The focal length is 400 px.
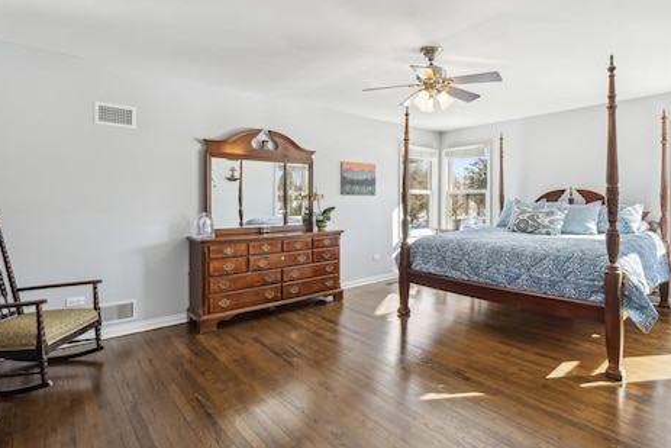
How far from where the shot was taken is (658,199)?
4.13m

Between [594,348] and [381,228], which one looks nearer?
[594,348]

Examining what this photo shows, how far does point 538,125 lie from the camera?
5.25m

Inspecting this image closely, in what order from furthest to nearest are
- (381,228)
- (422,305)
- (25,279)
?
(381,228) → (422,305) → (25,279)

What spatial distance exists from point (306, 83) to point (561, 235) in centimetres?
315

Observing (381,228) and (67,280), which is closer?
(67,280)

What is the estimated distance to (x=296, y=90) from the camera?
4424mm

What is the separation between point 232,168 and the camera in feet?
14.8

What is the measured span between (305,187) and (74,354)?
8.88 feet

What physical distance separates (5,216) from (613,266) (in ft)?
15.0

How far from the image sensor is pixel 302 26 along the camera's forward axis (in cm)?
276

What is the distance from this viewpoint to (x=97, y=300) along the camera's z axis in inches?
138

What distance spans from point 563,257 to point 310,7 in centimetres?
257

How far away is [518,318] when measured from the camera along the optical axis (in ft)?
13.2

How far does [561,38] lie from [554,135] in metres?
2.73

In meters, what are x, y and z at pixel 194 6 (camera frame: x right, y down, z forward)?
(-0.86, -1.36, 2.56)

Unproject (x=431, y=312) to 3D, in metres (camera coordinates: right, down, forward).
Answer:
(1.05, 0.94, 4.28)

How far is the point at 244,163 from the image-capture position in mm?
4574

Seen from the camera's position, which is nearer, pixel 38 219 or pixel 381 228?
pixel 38 219

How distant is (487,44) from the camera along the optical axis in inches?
112

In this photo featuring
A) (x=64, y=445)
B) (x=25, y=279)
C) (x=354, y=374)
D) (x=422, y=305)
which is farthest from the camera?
(x=422, y=305)

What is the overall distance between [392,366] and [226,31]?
2.69 metres

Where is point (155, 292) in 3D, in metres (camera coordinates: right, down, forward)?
(-1.69, 0.64, 4.16)
